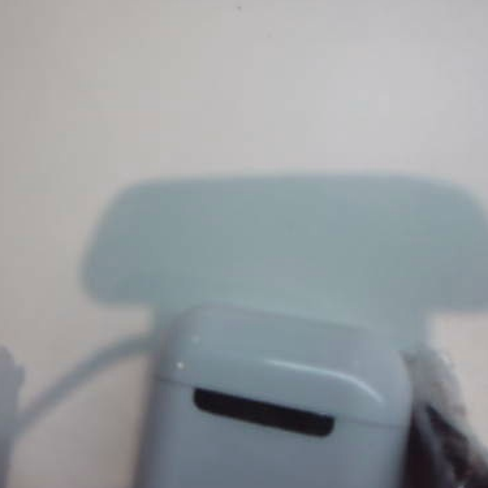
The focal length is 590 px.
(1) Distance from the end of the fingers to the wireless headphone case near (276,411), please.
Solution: 1.7 centimeters
